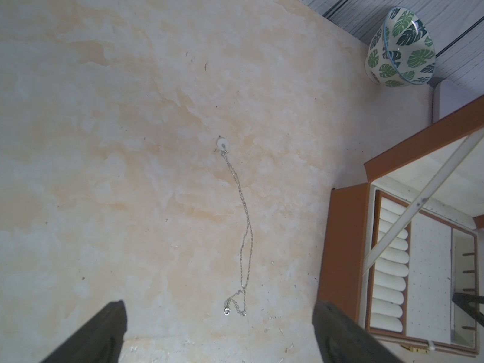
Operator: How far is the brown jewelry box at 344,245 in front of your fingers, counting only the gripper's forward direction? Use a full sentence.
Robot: The forward offset of the brown jewelry box at 344,245 from the gripper's fingertips along the approach axis is 14.2 centimeters.
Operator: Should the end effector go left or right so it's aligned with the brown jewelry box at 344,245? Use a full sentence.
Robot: To line up with the brown jewelry box at 344,245, the gripper must shift right.
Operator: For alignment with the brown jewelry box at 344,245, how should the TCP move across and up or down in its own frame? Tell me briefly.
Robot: It's 16.8 centimeters right and 8.7 centimeters down.
